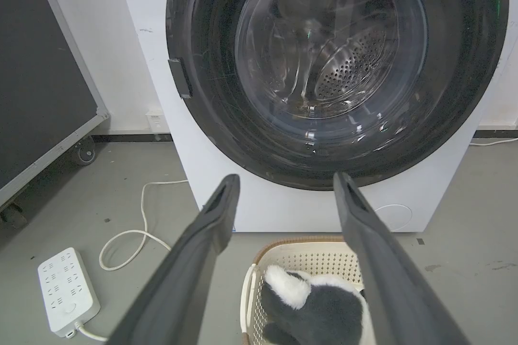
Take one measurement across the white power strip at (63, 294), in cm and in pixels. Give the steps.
True size ≈ 10.7 cm
Edges: (44, 302), (90, 284)
Apparent size = sqrt((90 - 44)^2 + (302 - 284)^2) = 49 px
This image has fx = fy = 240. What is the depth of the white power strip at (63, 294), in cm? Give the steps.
Distance = focal length * true size / apparent size = 240 * 10.7 / 49 = 52.4 cm
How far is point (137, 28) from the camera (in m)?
0.347
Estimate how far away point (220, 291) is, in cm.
55.8
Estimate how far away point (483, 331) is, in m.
0.475
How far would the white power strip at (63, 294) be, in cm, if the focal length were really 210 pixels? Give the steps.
Distance = focal length * true size / apparent size = 210 * 10.7 / 49 = 45.9 cm
